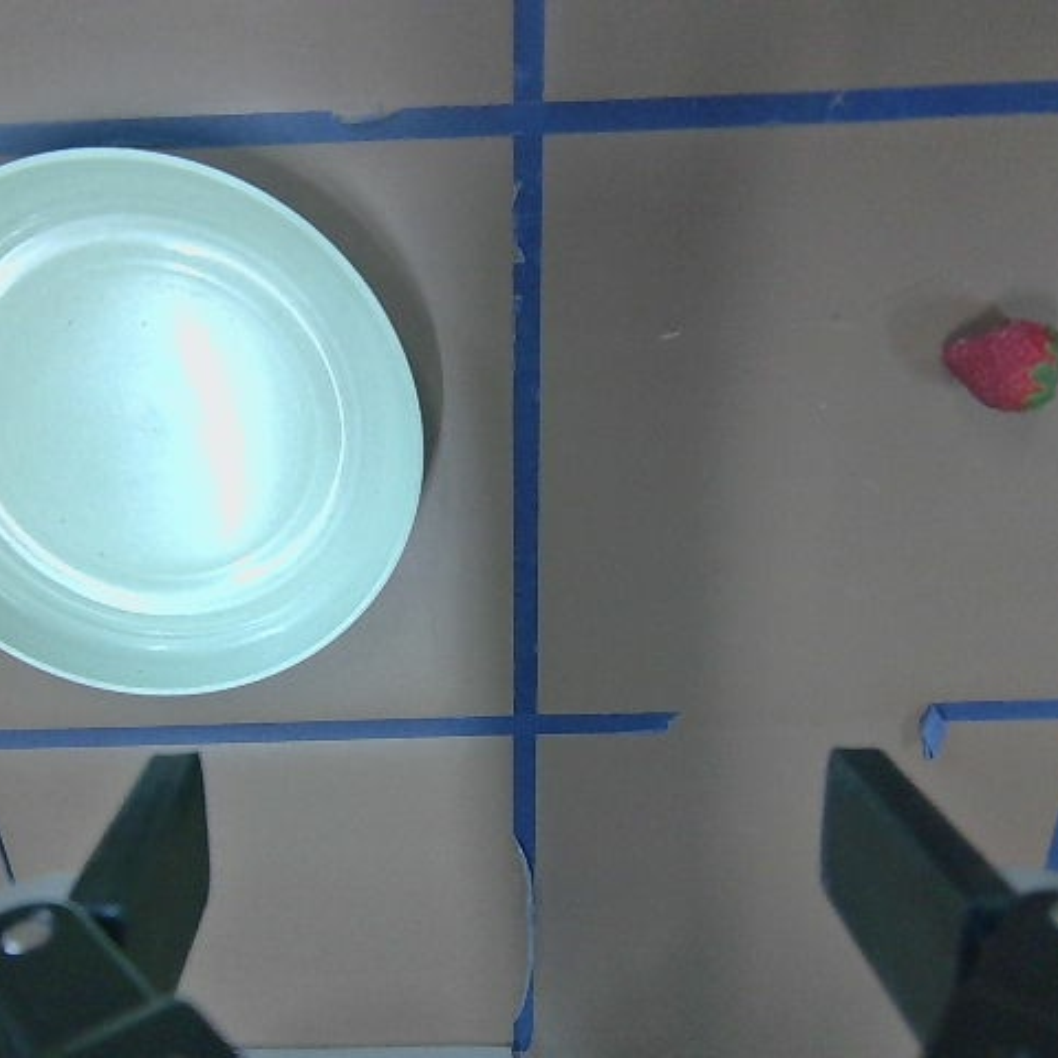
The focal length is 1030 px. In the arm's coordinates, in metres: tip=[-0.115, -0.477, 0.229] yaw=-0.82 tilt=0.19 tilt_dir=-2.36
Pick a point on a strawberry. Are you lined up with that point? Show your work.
Strawberry: at (1006, 364)
Where the gripper would land: (479, 387)
Gap right in the picture ~ 0.173 m
Gap up in the picture ~ 0.011 m
Picture right, in the arm's axes = (cos(yaw), sin(yaw)) = (cos(-0.82), sin(-0.82)) = (0.682, -0.731)
Picture up, in the arm's axes = (-sin(yaw), cos(yaw)) = (0.731, 0.682)
Move = gap right * picture right + gap up * picture up = 0.173 * (0.682, -0.731) + 0.011 * (0.731, 0.682) = (0.126, -0.119) m
New position = tip + move = (-0.115, -0.477) + (0.126, -0.119) = (0.011, -0.596) m
Length of the move = sqrt(0.126**2 + (-0.119)**2) = 0.173 m
Lined up (within 0.02 m)? 0.173 >= 0.02, so no
